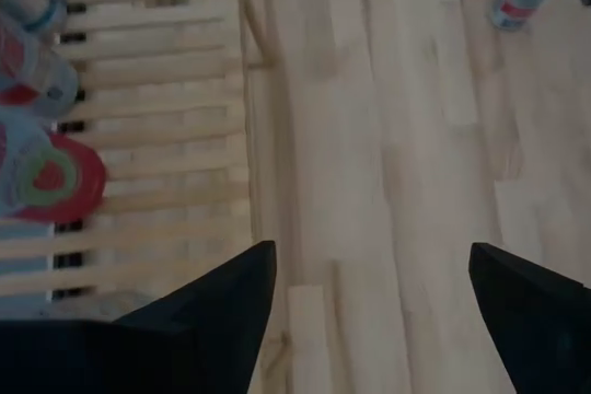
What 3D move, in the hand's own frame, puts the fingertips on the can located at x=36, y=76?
Go 23.2 cm left, 5.3 cm up and 16.6 cm forward.
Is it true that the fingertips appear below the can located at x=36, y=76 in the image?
Yes.
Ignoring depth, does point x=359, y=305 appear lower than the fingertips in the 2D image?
Yes.
